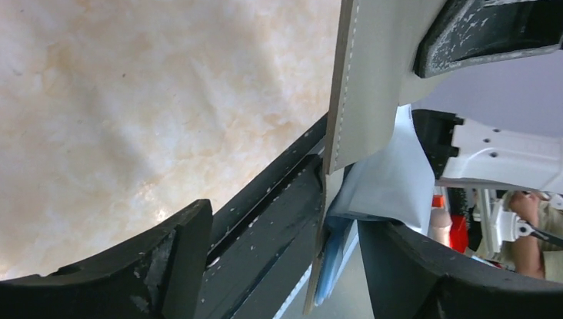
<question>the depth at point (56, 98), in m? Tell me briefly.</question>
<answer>Point (56, 98) lies at roughly 0.232 meters from the camera.</answer>
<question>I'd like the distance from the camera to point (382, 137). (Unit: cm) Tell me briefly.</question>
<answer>Point (382, 137) lies at roughly 12.1 centimeters from the camera.</answer>
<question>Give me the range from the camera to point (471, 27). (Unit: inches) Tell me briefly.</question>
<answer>Seen from the camera, point (471, 27) lies at a depth of 5.1 inches.</answer>
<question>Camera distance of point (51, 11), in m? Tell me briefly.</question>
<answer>The distance between the lens and point (51, 11) is 0.230 meters.</answer>
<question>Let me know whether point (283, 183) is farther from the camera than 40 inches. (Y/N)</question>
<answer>N</answer>
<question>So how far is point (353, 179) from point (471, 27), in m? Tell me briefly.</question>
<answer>From point (353, 179) to point (471, 27) it is 0.077 meters.</answer>
